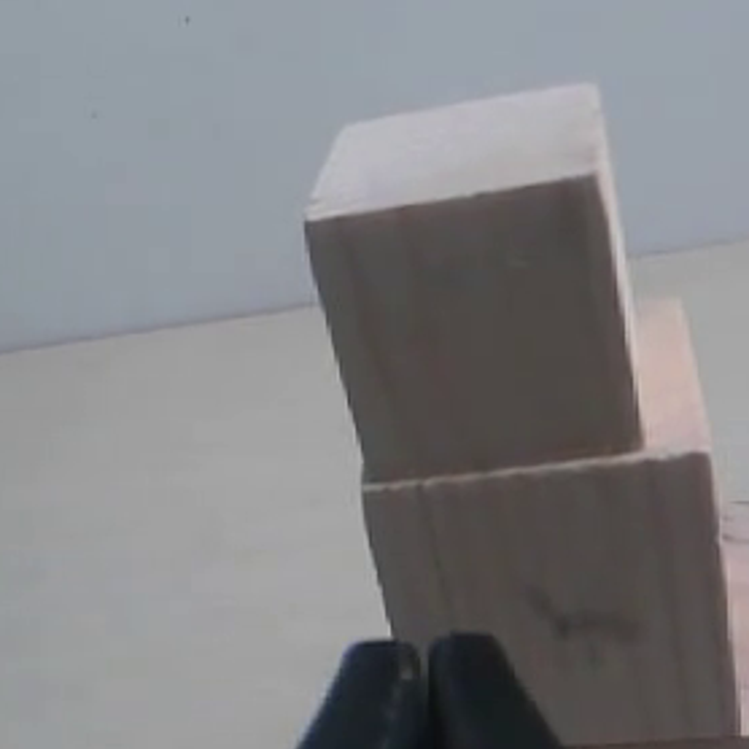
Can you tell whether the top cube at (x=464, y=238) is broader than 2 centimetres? Yep
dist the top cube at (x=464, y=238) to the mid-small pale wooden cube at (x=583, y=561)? 5.0 centimetres
